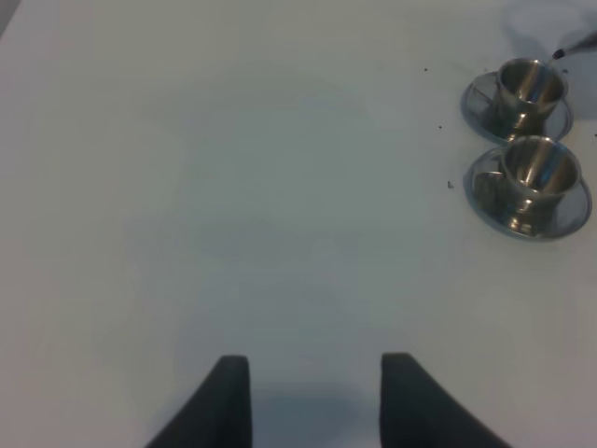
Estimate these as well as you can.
Does the camera see pixel 507,27 from a shorter distance than pixel 491,301?
no
Is pixel 537,385 more distant from the camera than 10 centimetres?
yes
For this image, determine the depth of pixel 492,208. Give it in centimetres. Use a full sentence.
The scene depth at pixel 492,208 is 40.5 centimetres.
Depth-wise, pixel 426,287 or pixel 465,18: which comes first? Use a full sentence.
Of pixel 465,18 and pixel 426,287, the one nearer the lens is pixel 426,287.
